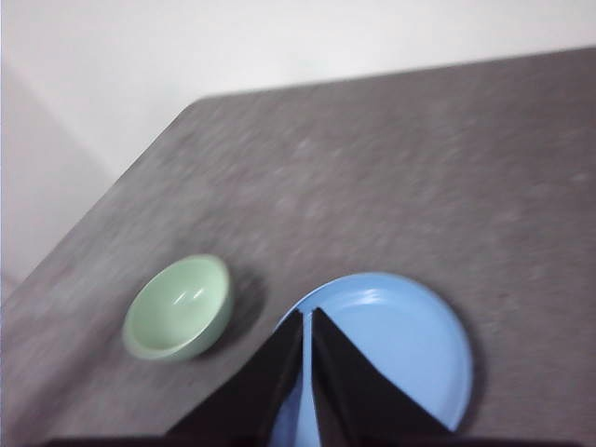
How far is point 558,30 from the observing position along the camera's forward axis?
0.60 metres

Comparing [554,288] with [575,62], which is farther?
[575,62]

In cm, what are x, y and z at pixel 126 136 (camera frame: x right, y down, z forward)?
(-55.6, -26.7, 130.8)

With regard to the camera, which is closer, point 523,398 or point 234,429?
point 234,429

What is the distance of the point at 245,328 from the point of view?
1.638 ft

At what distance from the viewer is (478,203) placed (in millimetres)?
492

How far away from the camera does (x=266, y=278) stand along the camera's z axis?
0.54 metres

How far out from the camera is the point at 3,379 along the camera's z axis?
60.0cm

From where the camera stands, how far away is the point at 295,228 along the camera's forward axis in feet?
1.91

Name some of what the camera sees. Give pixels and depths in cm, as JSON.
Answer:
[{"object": "blue plate", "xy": [391, 348], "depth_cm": 41.0}]

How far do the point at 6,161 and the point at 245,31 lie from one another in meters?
0.79

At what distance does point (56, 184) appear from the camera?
1243 mm

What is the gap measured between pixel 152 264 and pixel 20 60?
966 mm

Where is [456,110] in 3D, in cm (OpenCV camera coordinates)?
(22.3, -16.6, 62.3)

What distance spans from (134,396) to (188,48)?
729 mm

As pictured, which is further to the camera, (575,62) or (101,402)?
(575,62)

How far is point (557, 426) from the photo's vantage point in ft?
1.05

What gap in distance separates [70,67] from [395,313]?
1150 millimetres
